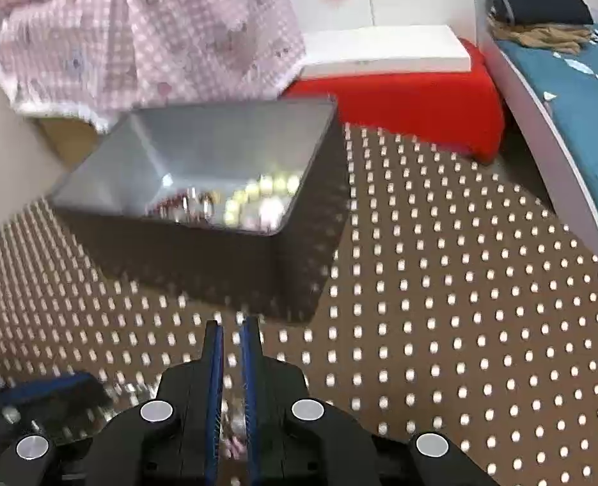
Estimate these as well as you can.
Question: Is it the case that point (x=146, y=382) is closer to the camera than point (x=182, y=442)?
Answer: No.

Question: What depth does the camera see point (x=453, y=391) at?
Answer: 15.6 cm.

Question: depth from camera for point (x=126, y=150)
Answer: 23.9 cm.

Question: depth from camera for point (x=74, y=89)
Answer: 70.4 cm.

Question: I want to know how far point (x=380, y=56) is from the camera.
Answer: 106.7 cm.

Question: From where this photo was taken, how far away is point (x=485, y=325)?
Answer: 17.3 cm.

